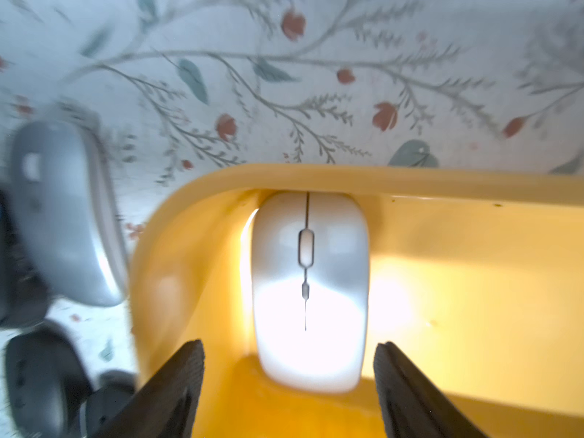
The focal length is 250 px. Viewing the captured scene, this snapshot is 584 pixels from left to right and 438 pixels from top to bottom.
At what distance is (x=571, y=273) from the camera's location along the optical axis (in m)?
0.113

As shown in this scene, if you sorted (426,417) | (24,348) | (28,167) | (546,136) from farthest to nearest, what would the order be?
(24,348)
(28,167)
(546,136)
(426,417)

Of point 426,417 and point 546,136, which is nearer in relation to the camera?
point 426,417

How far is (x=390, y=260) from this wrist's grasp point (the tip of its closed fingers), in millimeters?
66

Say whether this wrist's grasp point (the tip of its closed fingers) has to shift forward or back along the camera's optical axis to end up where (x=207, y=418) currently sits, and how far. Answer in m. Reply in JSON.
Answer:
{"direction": "forward", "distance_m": 0.026}

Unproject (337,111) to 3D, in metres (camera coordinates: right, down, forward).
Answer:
(0.021, -0.048, 0.116)

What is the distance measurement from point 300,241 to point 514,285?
107 millimetres

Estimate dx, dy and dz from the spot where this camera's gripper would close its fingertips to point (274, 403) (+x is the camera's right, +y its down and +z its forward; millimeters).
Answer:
(-11, 60, 61)

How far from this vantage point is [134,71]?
5.05 inches

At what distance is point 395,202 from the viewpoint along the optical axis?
4.64 inches

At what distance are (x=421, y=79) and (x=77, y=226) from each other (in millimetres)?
188

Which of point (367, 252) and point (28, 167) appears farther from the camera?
point (28, 167)

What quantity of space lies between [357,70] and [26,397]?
305 mm

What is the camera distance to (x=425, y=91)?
0.107 meters

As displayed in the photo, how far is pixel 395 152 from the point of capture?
116 mm

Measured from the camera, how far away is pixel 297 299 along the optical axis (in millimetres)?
116

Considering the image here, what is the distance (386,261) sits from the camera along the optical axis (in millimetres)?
128

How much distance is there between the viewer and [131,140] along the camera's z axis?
0.140 meters

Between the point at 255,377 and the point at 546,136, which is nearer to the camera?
the point at 546,136

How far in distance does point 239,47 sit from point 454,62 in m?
0.095

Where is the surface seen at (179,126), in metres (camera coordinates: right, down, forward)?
(-0.061, -0.047, 0.133)

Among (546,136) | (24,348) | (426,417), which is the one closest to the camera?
(426,417)

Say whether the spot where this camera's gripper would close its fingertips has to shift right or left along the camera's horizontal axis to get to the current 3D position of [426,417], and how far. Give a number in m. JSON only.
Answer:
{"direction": "right", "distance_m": 0.037}

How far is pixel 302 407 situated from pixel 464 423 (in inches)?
4.78

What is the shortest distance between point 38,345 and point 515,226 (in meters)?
0.312

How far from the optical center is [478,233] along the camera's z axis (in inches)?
4.55

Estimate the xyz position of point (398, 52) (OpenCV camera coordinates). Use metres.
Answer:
(0.046, -0.067, 0.105)
